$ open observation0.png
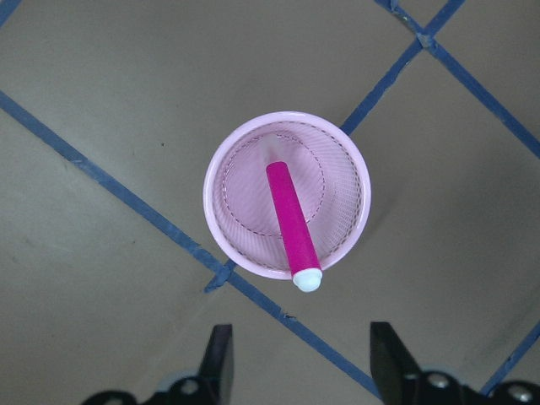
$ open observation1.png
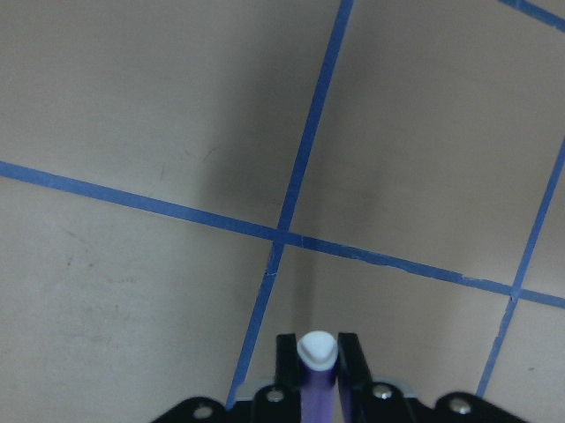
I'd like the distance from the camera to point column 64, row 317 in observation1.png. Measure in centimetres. About 30.3cm
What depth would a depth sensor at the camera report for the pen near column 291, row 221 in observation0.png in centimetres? About 21.7cm
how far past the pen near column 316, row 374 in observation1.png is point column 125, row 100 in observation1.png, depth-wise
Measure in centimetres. About 16.0cm
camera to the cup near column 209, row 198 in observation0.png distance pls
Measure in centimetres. About 20.7cm
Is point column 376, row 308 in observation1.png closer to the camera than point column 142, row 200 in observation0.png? No
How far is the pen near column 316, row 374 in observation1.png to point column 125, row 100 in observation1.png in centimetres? About 23.9cm
